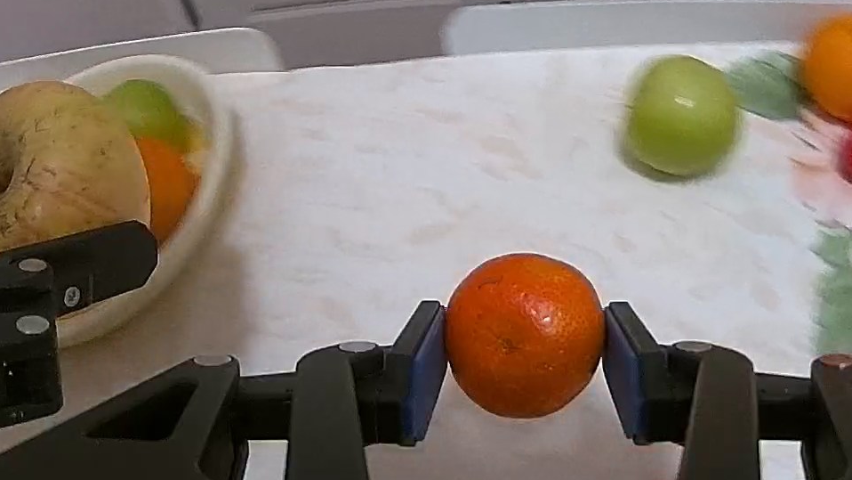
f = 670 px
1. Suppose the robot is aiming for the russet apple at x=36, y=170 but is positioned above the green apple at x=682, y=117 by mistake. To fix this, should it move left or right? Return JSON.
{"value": "left"}
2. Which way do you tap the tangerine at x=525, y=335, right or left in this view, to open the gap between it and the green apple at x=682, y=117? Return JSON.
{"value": "left"}
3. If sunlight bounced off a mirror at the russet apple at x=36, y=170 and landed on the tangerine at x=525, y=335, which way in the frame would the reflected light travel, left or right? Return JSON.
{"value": "right"}
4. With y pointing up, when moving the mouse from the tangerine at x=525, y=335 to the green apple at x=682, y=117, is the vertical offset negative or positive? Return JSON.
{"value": "positive"}
